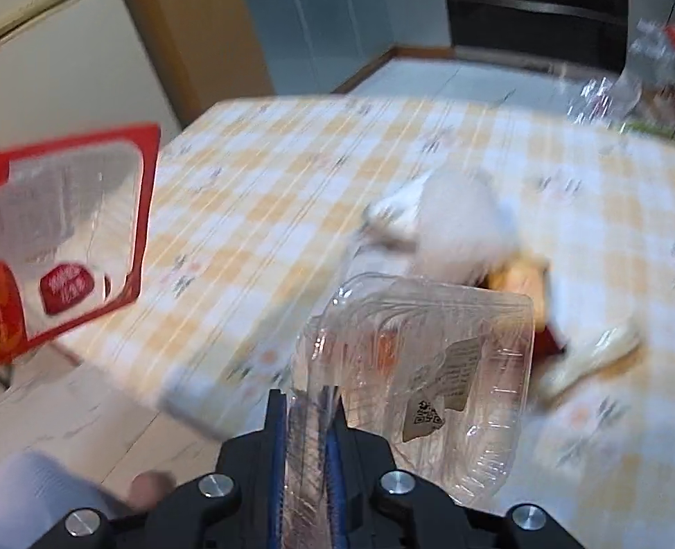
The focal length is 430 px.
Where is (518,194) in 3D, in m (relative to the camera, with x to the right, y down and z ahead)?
(0.211, -0.094, 0.460)

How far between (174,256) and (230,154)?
23.3cm

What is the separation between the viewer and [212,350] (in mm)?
389

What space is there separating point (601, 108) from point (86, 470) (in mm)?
1853

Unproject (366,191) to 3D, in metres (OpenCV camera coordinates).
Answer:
(0.036, -0.101, 0.513)

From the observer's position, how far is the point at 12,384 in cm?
106.3

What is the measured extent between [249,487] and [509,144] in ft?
1.860

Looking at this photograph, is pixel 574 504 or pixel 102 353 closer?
pixel 574 504

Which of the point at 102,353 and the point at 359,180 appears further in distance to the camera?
the point at 359,180

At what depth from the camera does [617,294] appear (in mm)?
341

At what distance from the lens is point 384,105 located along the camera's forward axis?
674 millimetres

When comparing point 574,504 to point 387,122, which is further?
point 387,122

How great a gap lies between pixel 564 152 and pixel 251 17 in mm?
1181

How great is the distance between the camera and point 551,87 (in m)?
1.666

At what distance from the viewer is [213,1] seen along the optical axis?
1002mm

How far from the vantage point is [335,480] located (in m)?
0.079

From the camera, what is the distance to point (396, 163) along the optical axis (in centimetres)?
54.3

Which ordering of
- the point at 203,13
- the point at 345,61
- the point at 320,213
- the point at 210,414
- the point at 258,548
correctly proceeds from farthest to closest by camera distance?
the point at 345,61 > the point at 203,13 > the point at 320,213 > the point at 210,414 > the point at 258,548

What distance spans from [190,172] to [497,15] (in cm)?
180.5

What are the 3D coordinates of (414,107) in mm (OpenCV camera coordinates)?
(128, -270, 650)

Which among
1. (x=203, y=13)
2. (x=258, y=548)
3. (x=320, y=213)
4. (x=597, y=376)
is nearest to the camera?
(x=258, y=548)

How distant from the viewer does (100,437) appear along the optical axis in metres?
0.886

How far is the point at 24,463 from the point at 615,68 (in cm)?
235.7
